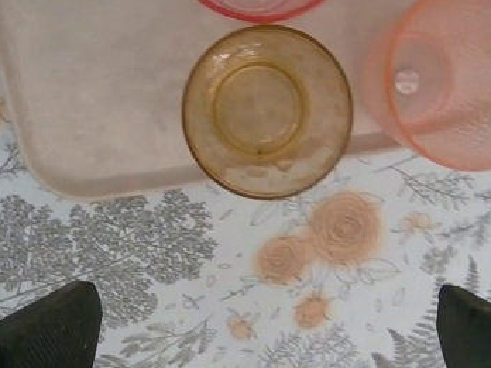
The distance separating the tray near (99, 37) from the fingertips is 0.209 m.
